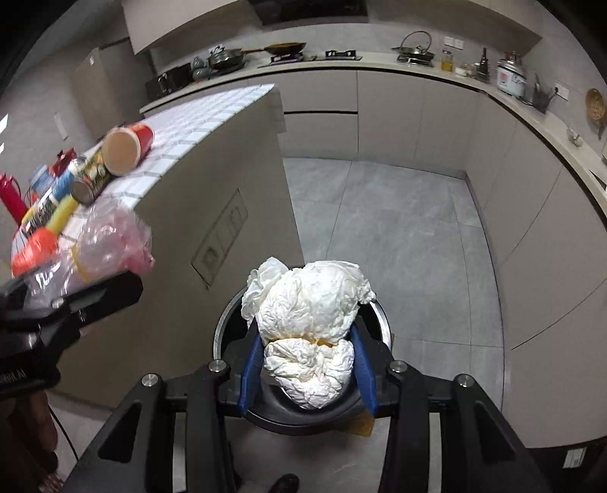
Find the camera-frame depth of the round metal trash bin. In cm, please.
30.0 cm
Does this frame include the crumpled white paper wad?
yes
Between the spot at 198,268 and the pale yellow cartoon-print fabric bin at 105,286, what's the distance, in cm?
not in this picture
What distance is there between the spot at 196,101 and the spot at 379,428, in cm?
126.0 cm
